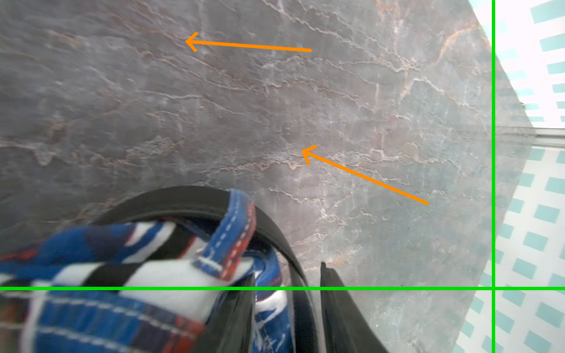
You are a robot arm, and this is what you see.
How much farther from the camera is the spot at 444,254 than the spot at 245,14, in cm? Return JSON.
{"result_cm": 19.9}
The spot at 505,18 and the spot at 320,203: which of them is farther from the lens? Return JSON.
{"result": "spot at 505,18"}
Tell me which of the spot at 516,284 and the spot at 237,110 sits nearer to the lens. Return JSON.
{"result": "spot at 237,110"}
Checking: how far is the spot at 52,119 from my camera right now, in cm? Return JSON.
{"result_cm": 8.5}
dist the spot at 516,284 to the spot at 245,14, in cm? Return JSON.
{"result_cm": 70.7}
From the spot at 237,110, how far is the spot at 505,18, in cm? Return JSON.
{"result_cm": 34.5}
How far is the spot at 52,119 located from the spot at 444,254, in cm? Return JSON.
{"result_cm": 44.3}
